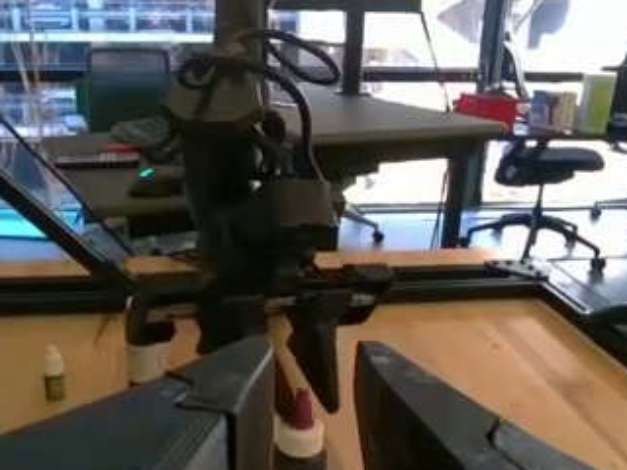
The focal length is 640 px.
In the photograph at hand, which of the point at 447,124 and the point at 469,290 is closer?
the point at 469,290

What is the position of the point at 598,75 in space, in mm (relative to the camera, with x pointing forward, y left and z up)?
(2468, -1047, 588)

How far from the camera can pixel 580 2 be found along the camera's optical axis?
141.94 inches

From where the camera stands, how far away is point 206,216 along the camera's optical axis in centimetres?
43.5

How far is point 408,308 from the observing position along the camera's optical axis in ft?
2.531

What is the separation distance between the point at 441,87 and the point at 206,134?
308.4cm

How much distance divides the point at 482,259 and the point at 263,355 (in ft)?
2.768

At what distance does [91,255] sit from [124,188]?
0.304 metres

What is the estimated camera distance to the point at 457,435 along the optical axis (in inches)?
2.82

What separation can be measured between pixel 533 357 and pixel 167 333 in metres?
0.422

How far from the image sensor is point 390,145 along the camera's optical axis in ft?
3.760

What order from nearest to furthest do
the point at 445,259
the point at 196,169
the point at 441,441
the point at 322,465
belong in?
the point at 441,441 < the point at 322,465 < the point at 196,169 < the point at 445,259

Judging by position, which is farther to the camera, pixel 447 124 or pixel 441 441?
pixel 447 124

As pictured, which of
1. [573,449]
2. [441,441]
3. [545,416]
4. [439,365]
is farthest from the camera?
[439,365]

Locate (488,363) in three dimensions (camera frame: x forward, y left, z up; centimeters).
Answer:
(65.9, -17.6, -13.1)

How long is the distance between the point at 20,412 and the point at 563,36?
3.727 meters

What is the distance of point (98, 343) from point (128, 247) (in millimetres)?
304

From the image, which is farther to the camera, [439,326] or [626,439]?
[439,326]

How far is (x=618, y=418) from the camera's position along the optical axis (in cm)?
58.1

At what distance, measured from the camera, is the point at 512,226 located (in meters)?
3.571

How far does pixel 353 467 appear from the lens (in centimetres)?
49.2

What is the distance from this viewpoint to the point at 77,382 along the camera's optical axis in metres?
0.575

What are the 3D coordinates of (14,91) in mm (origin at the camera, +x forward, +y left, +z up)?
(3415, 1650, 794)
